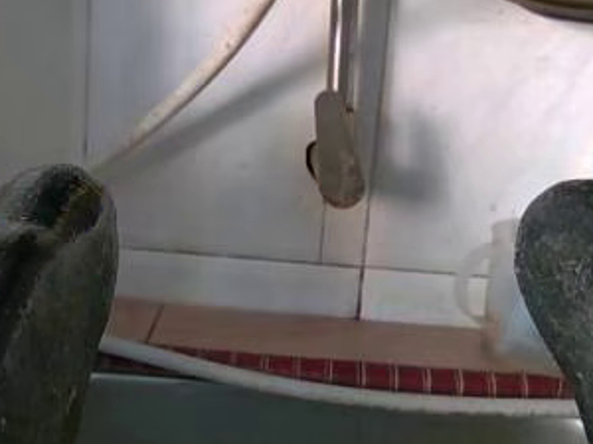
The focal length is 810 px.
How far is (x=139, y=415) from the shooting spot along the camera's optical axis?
46.1cm

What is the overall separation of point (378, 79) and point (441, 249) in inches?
4.74

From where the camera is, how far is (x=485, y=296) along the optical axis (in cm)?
52.2

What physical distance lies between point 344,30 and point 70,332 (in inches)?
15.85

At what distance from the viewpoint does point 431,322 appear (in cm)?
54.1

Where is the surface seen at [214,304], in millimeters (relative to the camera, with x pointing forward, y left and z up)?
(537, 56, -54)

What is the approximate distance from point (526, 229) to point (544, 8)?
397mm

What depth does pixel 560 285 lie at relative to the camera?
0.097 m

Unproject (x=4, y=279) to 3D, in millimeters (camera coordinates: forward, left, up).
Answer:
(69, 26, -5)

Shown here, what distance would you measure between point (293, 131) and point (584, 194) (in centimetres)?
41.3

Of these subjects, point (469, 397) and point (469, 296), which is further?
point (469, 296)

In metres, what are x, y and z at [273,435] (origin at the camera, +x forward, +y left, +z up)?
(0.464, 0.014, -0.120)

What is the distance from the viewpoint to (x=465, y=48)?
49.1 cm

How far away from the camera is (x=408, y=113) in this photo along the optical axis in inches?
19.80

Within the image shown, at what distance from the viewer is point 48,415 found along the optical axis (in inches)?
2.97

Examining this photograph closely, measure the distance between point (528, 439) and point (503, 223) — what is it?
127 mm

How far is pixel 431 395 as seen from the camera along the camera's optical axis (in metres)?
0.466

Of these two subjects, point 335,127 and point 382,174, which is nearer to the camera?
point 335,127

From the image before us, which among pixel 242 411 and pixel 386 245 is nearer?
pixel 242 411

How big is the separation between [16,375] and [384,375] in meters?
0.419

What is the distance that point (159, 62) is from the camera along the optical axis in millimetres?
491
